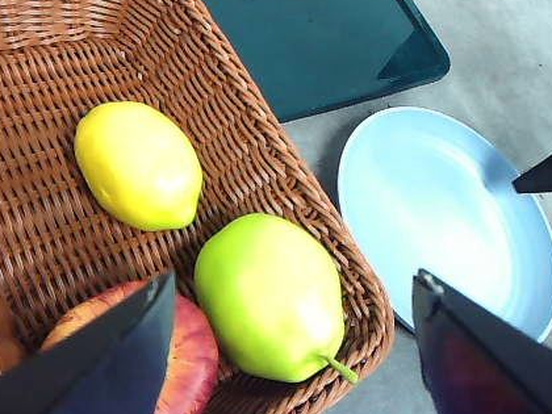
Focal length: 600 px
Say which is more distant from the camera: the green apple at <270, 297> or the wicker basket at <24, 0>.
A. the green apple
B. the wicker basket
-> B
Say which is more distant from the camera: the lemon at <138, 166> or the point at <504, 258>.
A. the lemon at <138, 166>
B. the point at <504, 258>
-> B
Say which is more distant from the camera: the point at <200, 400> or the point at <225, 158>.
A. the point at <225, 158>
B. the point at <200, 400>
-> A
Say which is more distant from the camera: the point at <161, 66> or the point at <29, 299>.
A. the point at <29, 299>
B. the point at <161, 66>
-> B
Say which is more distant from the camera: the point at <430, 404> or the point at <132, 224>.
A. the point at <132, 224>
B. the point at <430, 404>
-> A
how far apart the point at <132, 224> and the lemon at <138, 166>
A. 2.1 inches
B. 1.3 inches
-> B
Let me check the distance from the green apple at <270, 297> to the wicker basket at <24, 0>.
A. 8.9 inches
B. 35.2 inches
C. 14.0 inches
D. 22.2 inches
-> A
